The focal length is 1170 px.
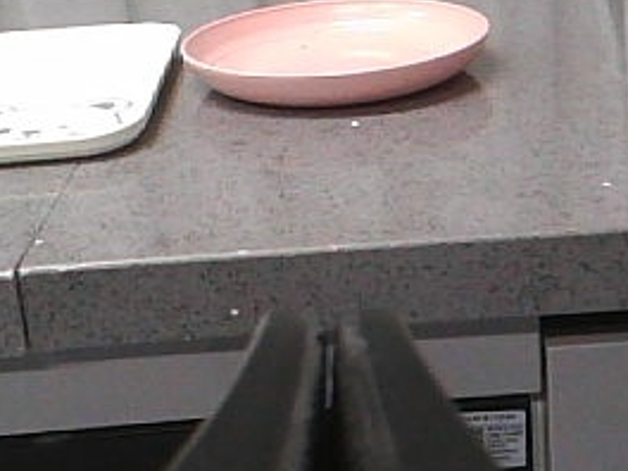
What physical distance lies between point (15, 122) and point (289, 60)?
18.7 cm

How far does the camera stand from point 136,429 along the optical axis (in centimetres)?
56.9

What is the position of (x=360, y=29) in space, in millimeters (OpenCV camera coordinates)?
(33, -145, 826)

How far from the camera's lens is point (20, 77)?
0.80 meters

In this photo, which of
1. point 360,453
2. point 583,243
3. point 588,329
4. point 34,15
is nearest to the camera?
point 360,453

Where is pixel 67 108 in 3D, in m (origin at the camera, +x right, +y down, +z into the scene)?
(-0.152, -0.078, 0.727)

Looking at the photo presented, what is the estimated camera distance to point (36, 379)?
1.821ft

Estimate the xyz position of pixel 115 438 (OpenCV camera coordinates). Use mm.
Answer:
(-93, 94, 571)

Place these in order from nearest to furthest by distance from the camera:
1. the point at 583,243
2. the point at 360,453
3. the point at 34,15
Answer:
the point at 360,453 < the point at 583,243 < the point at 34,15

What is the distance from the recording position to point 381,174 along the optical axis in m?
0.59

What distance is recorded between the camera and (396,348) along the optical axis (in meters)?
0.11

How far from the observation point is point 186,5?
1016 mm

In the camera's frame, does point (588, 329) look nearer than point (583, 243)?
No

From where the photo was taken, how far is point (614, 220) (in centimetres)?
51.9

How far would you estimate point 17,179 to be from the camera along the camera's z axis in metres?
0.63

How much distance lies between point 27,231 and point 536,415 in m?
0.25

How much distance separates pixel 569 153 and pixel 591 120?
5.3 cm

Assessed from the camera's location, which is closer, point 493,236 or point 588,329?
point 493,236

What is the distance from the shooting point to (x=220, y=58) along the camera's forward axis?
779mm

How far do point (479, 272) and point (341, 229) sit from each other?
0.07m

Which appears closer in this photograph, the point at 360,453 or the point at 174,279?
the point at 360,453

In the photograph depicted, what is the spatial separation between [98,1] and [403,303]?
0.63 metres

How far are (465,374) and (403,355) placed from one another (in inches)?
18.02
